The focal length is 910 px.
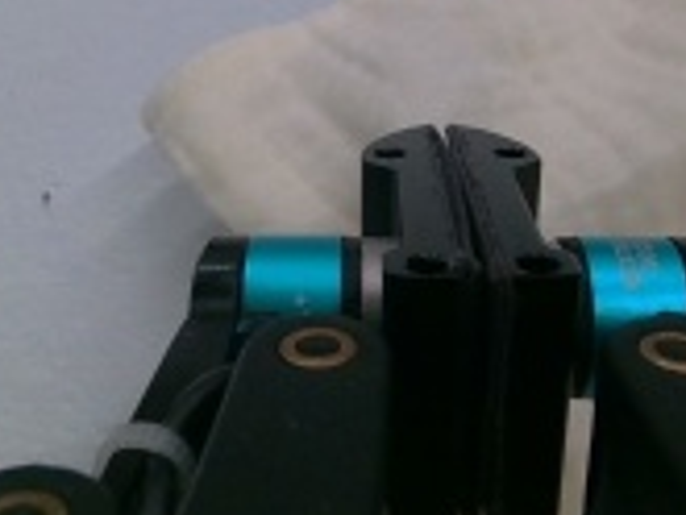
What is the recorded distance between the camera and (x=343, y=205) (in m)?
0.134

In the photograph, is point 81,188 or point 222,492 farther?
point 81,188

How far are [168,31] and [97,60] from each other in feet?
0.046

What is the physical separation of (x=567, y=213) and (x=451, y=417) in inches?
2.23

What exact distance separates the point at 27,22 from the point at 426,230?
0.112 m

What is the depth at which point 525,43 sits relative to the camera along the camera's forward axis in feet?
0.521

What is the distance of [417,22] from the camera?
158 mm

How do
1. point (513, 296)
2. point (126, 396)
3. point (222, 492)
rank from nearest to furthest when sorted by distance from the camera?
point (222, 492)
point (513, 296)
point (126, 396)

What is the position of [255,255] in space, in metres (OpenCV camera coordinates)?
(-0.008, 0.000, 0.088)

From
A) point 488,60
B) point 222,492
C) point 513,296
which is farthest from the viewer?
point 488,60

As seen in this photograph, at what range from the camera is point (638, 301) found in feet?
0.272

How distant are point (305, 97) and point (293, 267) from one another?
6.9 centimetres

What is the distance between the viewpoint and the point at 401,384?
0.273ft

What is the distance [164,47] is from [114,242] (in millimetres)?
40

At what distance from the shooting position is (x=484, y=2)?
162 millimetres

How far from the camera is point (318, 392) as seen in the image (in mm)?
69

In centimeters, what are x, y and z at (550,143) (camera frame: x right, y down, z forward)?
(3.3, -1.8, 14.1)

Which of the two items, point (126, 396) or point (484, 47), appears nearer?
point (126, 396)

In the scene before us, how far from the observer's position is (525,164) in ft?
0.329

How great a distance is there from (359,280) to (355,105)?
2.61 inches

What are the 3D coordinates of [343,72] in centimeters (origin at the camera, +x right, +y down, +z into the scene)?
(0.0, -3.2, 15.2)

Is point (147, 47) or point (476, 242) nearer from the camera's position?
point (476, 242)

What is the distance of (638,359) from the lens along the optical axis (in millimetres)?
72
